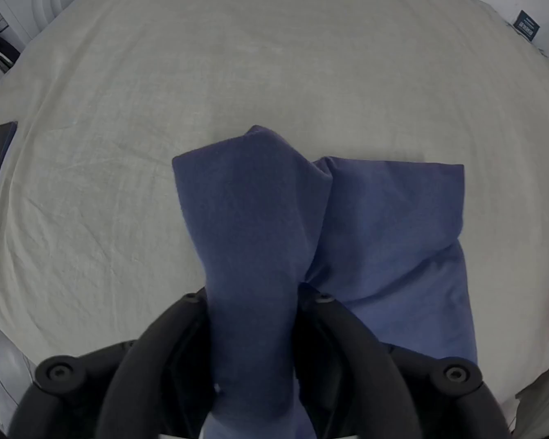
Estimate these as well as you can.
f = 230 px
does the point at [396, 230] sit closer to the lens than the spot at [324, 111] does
yes
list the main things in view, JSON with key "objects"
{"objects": ["blue-purple cloth", "pale fabric-covered surface", "black gripper fingers"]}
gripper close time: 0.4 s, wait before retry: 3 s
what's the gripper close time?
The gripper close time is 0.4 s.
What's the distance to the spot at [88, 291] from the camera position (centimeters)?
15.8 cm
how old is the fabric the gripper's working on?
can't tell from a photo
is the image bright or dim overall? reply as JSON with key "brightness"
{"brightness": "dim"}
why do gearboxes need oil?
Oil cuts friction and wear between the gear teeth and helps carry heat away.
